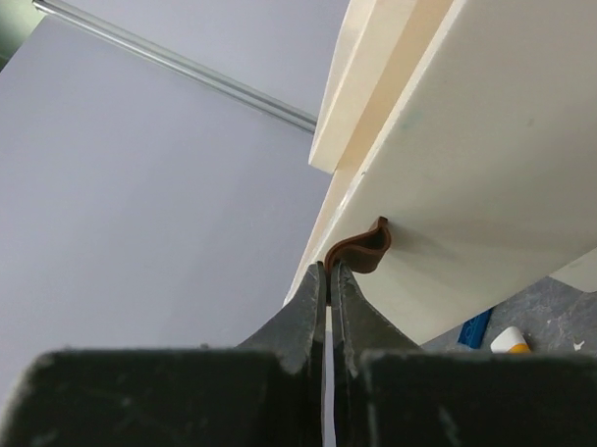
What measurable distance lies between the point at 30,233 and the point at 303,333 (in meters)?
0.917

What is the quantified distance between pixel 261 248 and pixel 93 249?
0.321 metres

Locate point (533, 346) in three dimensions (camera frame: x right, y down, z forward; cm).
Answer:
(21.1, 11.1, 36.2)

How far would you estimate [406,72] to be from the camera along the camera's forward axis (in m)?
0.226

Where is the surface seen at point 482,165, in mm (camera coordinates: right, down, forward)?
(57, -18, 126)

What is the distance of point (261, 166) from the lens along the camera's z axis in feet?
3.043

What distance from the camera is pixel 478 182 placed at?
132 mm

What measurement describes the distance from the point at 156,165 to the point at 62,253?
0.245 m

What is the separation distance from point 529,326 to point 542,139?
1.073 feet

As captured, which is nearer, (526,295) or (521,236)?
(521,236)

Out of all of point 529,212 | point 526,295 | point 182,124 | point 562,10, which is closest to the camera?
point 562,10

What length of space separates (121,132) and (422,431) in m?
0.982

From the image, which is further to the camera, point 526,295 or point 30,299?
point 30,299

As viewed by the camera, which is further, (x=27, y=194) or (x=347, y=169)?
(x=27, y=194)

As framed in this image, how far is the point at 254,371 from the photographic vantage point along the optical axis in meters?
0.034

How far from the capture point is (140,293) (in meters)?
0.844

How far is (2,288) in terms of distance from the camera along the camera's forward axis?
0.819 m

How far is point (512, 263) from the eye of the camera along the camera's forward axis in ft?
0.522

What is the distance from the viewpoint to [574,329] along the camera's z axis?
32.1cm

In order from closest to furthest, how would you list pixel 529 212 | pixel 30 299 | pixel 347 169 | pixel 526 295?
1. pixel 529 212
2. pixel 347 169
3. pixel 526 295
4. pixel 30 299

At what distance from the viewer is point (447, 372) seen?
0.032 meters

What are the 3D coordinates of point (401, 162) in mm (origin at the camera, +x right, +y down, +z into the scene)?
(33, -20, 134)

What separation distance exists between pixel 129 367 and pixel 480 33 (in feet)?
0.332
